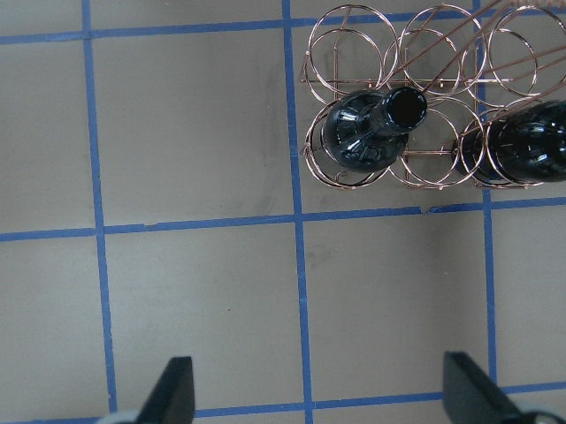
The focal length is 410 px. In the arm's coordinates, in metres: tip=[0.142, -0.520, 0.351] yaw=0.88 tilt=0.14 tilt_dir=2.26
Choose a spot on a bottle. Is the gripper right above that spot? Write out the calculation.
Bottle: pixel (368, 124)
Where the gripper would land: (288, 265)
Offset right in the image ≈ 0.058 m
Offset up in the image ≈ 0.129 m
Image right, in the arm's axes = (cos(yaw), sin(yaw)) = (cos(0.88), sin(0.88)) = (0.637, 0.771)
Image up, in the arm's axes = (-sin(yaw), cos(yaw)) = (-0.771, 0.637)
Move = offset right * image right + offset up * image up = 0.058 * (0.637, 0.771) + 0.129 * (-0.771, 0.637) = (-0.063, 0.127) m
Goal = tip + move = (0.142, -0.520) + (-0.063, 0.127) = (0.079, -0.393) m
Distance to move = sqrt((-0.063)^2 + 0.127^2) = 0.142 m
Lined up (within 0.02 m)? 0.142 >= 0.02, so no
